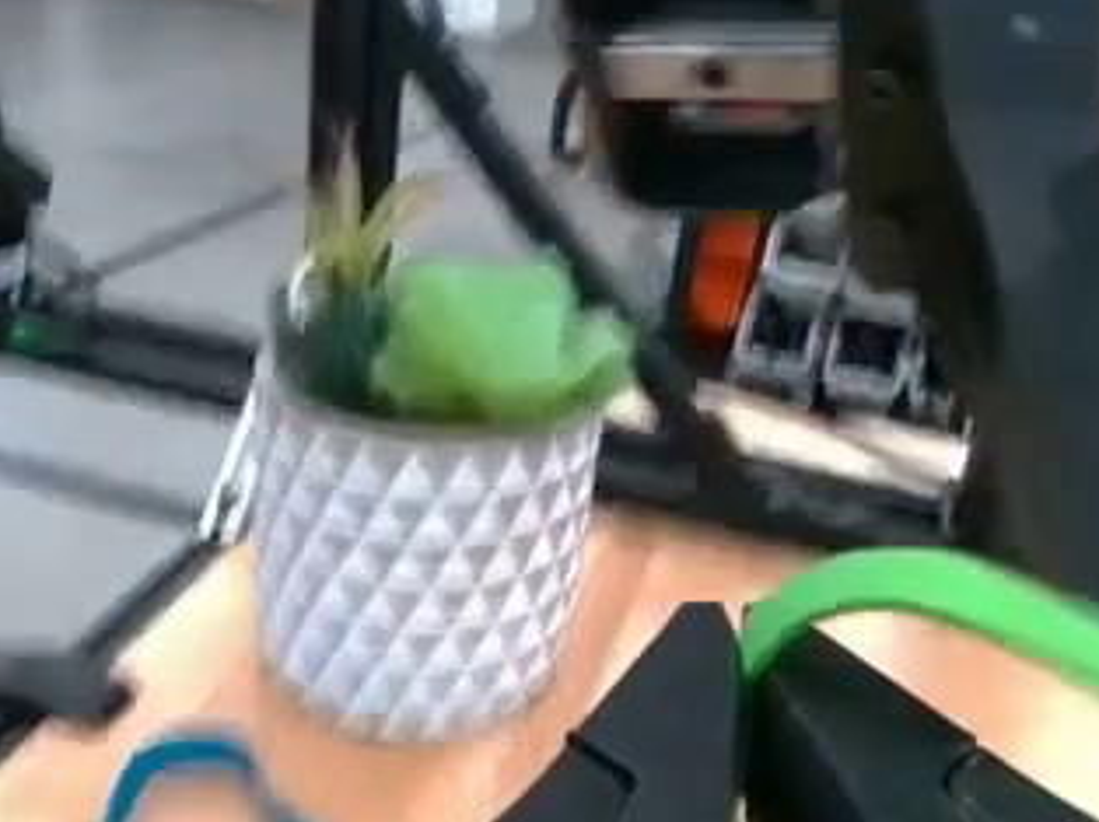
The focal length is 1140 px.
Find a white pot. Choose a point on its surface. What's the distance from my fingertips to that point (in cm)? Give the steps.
Where the fingertips would meet: pixel (727, 647), depth: about 10.9 cm
White pot: pixel (421, 519), depth: about 37.9 cm
Forward = object depth - fingertip depth = 37.9 - 10.9 = 27.0 cm
Right of the fingertips: about -7.6 cm
Down from the fingertips: about 0.3 cm
Total distance = sqrt(forward^2 + right^2 + down^2) = sqrt(27.0^2 + (-7.6)^2 + 0.3^2) = 28.1 cm
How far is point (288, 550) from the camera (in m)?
0.399
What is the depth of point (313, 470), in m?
0.380
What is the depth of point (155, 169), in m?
3.615
